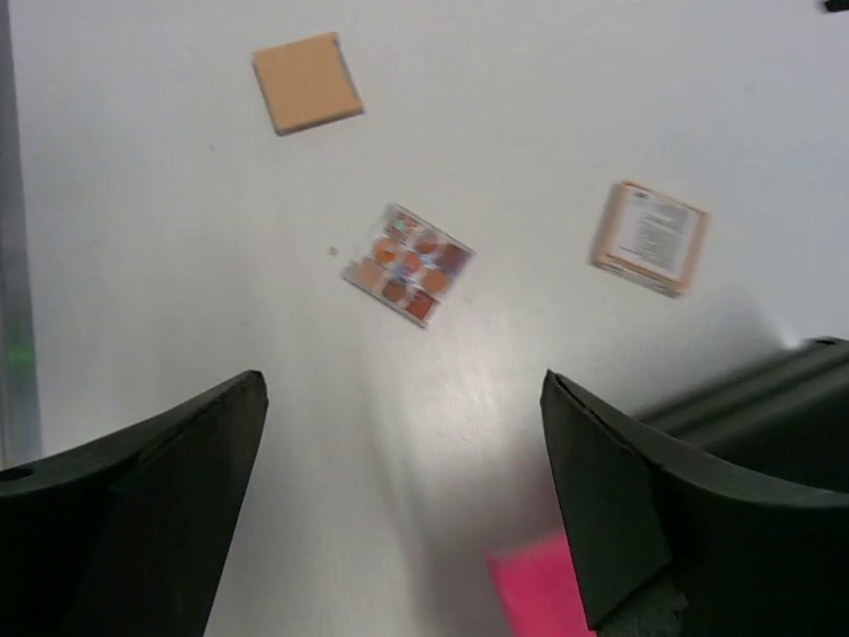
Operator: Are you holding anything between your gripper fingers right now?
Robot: No, there is nothing held between my gripper fingers.
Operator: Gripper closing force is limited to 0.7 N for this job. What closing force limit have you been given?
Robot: My closing force limit is 0.7 N.
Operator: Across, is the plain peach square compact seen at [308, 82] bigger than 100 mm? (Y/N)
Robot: N
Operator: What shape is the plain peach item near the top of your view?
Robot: It is square.
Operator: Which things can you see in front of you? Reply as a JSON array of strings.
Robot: ["plain peach square case", "palette with several coloured circles and squares", "peach square case with a white label", "bright pink object", "dark object at the right", "black gripper fingers", "white surface"]
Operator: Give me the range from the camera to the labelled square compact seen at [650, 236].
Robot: 382 mm
